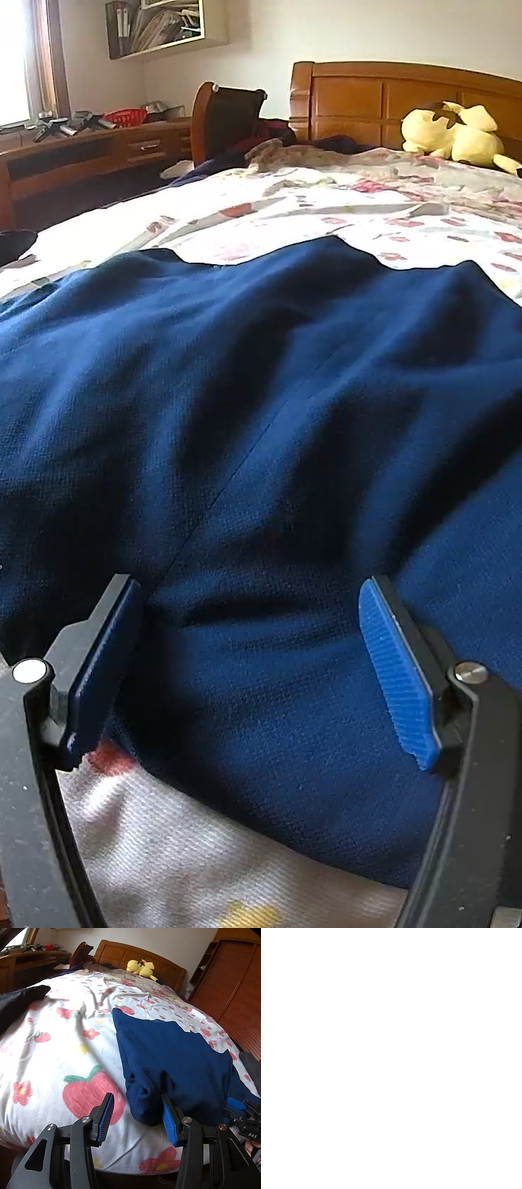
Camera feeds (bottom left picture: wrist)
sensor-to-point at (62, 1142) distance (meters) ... 0.059
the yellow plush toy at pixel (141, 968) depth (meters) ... 1.447
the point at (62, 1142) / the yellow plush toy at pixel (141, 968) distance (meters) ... 1.929
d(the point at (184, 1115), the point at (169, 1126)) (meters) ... 0.014
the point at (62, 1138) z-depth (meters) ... 0.059
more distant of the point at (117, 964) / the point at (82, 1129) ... point at (117, 964)
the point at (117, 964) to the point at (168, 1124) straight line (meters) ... 2.063
